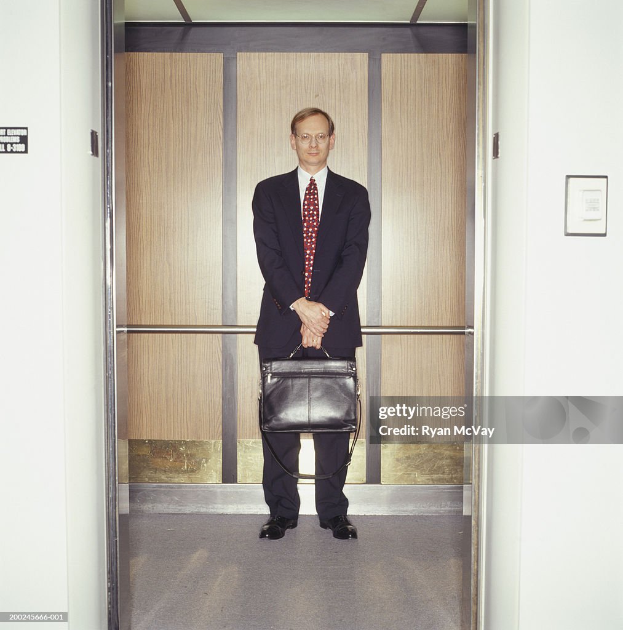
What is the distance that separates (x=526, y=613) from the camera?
1724 millimetres

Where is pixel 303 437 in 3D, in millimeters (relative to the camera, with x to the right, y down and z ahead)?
(-41, 619, 3371)

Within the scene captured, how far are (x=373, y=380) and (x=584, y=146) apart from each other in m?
1.91

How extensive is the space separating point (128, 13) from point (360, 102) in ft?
3.91

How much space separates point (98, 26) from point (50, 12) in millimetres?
166

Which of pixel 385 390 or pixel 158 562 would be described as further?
pixel 385 390

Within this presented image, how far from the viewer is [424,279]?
3379 millimetres

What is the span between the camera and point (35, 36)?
1666mm

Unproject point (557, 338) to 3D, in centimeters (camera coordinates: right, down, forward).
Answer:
(63, 6, 170)

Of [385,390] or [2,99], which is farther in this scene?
[385,390]

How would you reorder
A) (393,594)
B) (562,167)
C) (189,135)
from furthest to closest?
(189,135) > (393,594) > (562,167)

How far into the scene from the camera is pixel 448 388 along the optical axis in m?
3.39

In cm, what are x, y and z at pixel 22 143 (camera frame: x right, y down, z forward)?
(-73, -44, 168)

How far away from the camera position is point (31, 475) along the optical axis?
1728 millimetres

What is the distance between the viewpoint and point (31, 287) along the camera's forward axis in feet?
5.60

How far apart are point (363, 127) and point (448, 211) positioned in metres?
0.60

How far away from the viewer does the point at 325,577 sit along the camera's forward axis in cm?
255

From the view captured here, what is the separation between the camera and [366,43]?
331 cm

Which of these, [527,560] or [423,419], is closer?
[527,560]

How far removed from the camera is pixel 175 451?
3395mm

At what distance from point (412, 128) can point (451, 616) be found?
7.34ft

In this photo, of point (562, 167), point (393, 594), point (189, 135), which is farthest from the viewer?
point (189, 135)

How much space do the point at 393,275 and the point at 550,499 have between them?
5.92 feet
